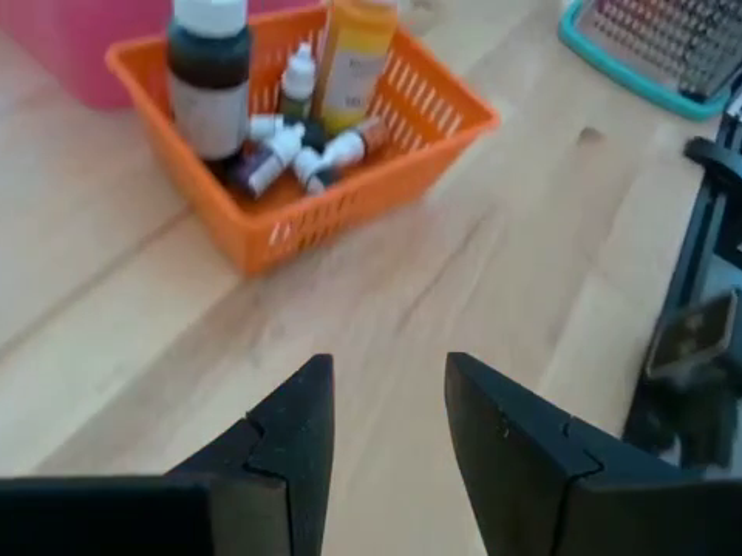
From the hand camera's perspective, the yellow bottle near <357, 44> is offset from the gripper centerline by 0.082 metres up.
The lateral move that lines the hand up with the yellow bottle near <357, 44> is 0.002 metres to the left.
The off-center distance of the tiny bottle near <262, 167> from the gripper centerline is 0.049 metres to the left.
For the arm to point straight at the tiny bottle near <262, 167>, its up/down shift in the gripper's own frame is 0.025 metres up.
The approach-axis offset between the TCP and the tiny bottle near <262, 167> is 0.153 metres.
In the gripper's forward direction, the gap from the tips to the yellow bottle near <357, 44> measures 0.169 metres.
